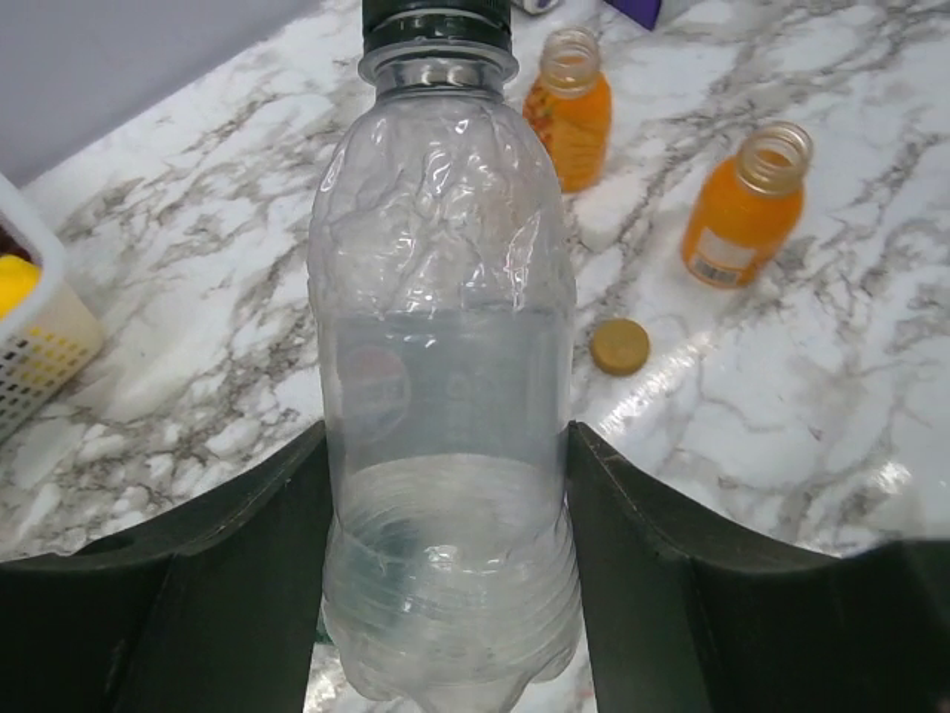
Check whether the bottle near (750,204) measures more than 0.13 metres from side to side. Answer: no
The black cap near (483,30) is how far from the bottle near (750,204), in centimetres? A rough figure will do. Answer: roughly 29 centimetres
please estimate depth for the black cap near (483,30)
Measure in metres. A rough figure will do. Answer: The depth is 0.11 metres.
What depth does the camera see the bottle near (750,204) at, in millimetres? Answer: The depth is 345 millimetres.
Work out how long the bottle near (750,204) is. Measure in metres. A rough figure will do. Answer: Approximately 0.11 metres.
